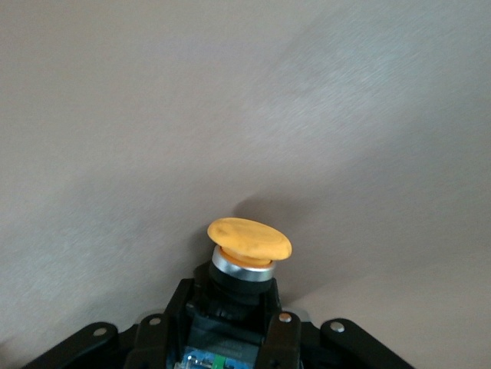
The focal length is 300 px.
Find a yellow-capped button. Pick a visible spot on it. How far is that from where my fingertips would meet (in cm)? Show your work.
Where the fingertips would meet: pixel (227, 294), depth ≈ 16.4 cm
Yellow-capped button: pixel (253, 244), depth ≈ 12.4 cm
Ahead = object depth − fingertip depth = 12.4 − 16.4 = -4.0 cm
Right of the fingertips ≈ 1.3 cm
Down from the fingertips ≈ -3.5 cm
Straight-line distance = √(ahead² + right² + down²) = √((-4.0)² + 1.3² + (-3.5)²) = 5.5 cm
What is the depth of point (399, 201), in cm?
15.8
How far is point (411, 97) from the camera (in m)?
0.153
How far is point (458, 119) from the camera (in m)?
0.154
